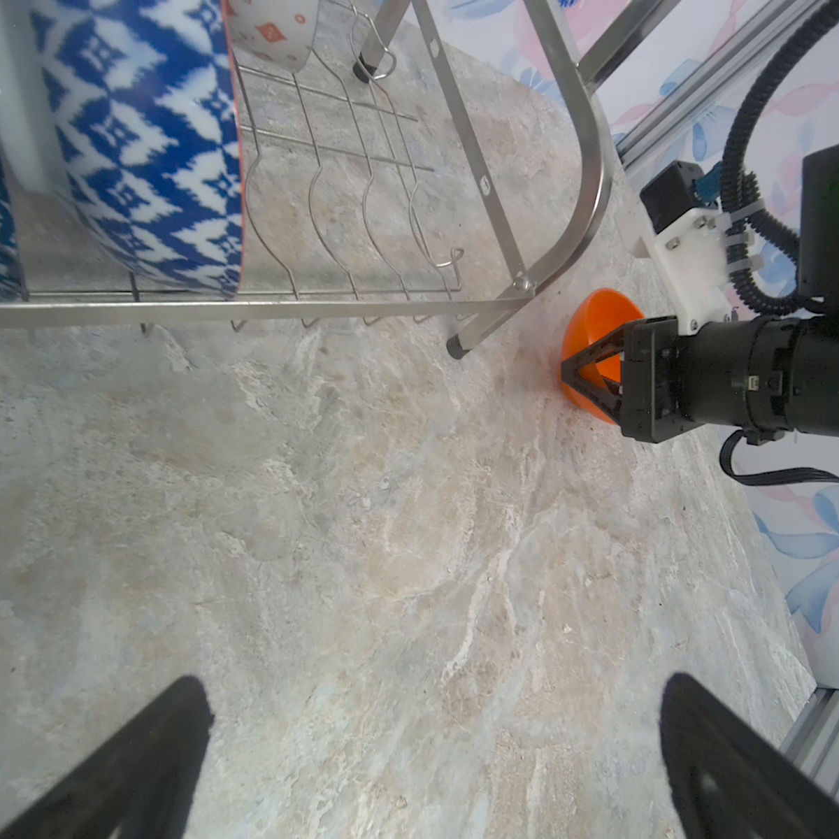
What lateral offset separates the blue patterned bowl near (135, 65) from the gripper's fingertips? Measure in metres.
It's 0.073 metres left.
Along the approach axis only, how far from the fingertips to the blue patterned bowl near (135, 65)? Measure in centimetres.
About 7.7 centimetres along the axis.
